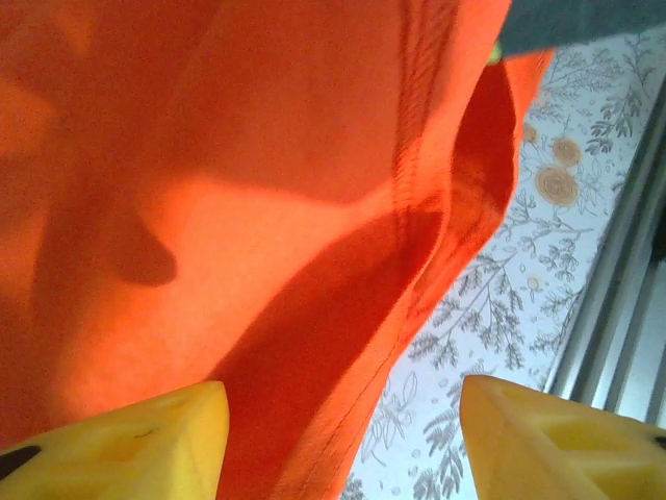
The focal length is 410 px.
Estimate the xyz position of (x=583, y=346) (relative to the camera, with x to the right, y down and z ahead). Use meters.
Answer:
(0.181, 0.070, 0.295)

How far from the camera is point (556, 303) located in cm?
30.4

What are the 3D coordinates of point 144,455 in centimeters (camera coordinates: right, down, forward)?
(-3.0, 3.2, 6.3)

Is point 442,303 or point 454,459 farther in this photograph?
point 442,303

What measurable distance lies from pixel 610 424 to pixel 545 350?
24.9 centimetres

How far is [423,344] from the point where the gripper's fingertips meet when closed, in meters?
0.195

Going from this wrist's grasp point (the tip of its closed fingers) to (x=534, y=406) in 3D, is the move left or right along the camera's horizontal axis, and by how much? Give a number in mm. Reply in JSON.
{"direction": "right", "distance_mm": 35}

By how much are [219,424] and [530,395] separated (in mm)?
65

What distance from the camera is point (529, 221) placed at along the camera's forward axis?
32.7cm

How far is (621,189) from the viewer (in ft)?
1.162

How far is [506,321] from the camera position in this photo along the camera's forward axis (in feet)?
0.961

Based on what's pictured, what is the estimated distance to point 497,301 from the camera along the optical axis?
0.298 meters

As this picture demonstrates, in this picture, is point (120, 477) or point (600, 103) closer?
point (120, 477)

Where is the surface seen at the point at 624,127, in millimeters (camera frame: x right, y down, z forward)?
(275, -117, 382)

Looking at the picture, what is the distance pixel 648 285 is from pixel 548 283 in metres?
0.089

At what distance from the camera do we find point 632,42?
42.8 cm

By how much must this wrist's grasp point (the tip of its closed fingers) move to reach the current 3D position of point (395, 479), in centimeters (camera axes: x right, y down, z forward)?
(3.4, 10.5, 15.2)

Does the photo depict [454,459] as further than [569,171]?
No

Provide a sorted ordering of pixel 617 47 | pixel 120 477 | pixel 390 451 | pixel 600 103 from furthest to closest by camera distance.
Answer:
pixel 617 47
pixel 600 103
pixel 390 451
pixel 120 477

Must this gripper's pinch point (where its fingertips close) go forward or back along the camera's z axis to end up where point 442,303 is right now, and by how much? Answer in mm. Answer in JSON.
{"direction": "forward", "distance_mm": 197}

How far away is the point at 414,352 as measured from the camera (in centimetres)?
27.5

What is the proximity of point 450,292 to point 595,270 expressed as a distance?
0.418ft

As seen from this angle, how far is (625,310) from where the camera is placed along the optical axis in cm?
31.2

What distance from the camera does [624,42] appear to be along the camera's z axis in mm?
426

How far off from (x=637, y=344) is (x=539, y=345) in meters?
0.082

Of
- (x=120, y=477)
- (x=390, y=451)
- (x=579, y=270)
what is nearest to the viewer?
(x=120, y=477)

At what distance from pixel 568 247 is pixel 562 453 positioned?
1.005ft
